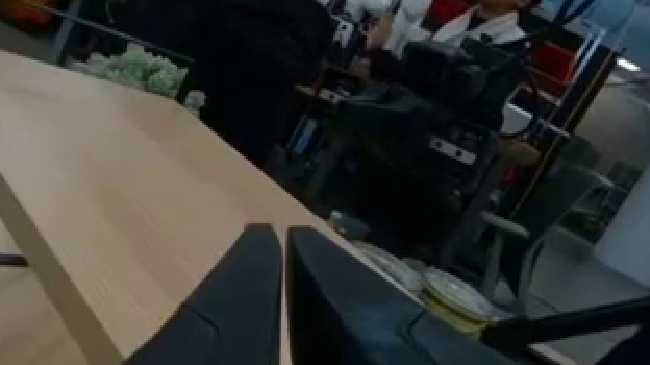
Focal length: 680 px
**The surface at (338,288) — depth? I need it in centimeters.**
~8.4 centimeters

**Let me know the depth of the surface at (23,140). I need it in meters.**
~0.276 meters

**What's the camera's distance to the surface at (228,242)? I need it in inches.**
~11.7 inches

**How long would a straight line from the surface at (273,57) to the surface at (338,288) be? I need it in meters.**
~1.305 meters

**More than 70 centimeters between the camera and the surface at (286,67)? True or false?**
True

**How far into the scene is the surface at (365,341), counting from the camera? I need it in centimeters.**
~7.1 centimeters

